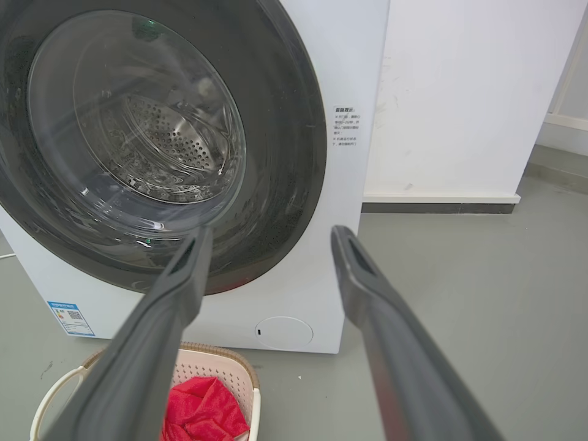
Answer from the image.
Identify whichever of the spot at pixel (38, 371) and the spot at pixel (205, 101) lies farther from the camera.
(A) the spot at pixel (205, 101)
(B) the spot at pixel (38, 371)
Answer:
B
What is the distance between the camera and the spot at pixel (120, 172)?
(A) 35.1 inches
(B) 18.2 inches
(C) 9.4 inches
(D) 68.0 inches
Answer:
B
Between the spot at pixel (207, 373) and the spot at pixel (484, 67), which is at greater depth?
(A) the spot at pixel (484, 67)
(B) the spot at pixel (207, 373)
Answer:
A
Please report the distance between the lens and the spot at pixel (32, 381).
(A) 23.3 inches
(B) 11.3 inches
(C) 100.2 inches
(D) 48.4 inches
Answer:
A
So how far away from us is the spot at pixel (269, 290) in this picture?
(A) 43.4 inches
(B) 21.3 inches
Answer:
B
How long would a straight line from the spot at pixel (269, 290) to the spot at pixel (38, 371) be?
(A) 11.4 inches
(B) 22.6 inches
Answer:
B
Next, the distance between the spot at pixel (120, 172) and the spot at pixel (32, 381).
(A) 52.1 inches
(B) 21.1 inches
(C) 81.8 inches
(D) 33.1 inches
Answer:
B
